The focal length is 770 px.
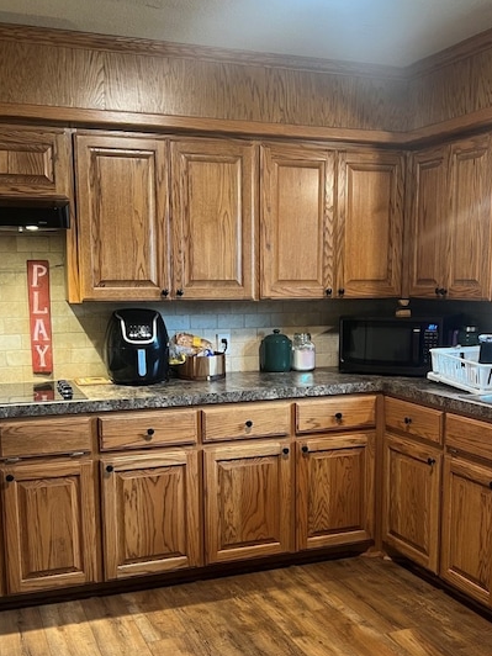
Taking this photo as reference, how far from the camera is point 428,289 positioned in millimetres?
3943

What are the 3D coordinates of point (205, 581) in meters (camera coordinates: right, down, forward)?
(-0.19, 1.20, 3.56)

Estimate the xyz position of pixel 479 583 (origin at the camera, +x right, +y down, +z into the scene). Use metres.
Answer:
(0.96, 1.06, 3.07)

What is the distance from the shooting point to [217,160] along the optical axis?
3776 mm

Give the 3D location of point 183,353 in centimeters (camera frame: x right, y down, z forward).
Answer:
(-31, 13, 391)

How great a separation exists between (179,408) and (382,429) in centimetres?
103

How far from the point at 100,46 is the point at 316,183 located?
1173 millimetres

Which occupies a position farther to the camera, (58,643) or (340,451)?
(340,451)

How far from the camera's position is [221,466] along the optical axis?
349 cm

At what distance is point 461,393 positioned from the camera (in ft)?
10.8

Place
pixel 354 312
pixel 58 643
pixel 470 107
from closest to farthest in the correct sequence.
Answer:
1. pixel 58 643
2. pixel 470 107
3. pixel 354 312

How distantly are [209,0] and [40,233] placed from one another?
1346 millimetres

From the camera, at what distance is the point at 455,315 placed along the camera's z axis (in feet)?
13.0

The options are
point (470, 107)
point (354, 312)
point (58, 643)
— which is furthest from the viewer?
point (354, 312)

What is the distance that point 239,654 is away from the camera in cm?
283

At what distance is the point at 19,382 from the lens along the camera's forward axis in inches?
149

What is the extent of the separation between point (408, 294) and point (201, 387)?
4.16 feet

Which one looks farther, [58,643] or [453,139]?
[453,139]

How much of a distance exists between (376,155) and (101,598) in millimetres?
2558

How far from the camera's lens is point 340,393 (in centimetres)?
367

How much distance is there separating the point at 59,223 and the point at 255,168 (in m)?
0.99

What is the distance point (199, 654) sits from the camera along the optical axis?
2837mm
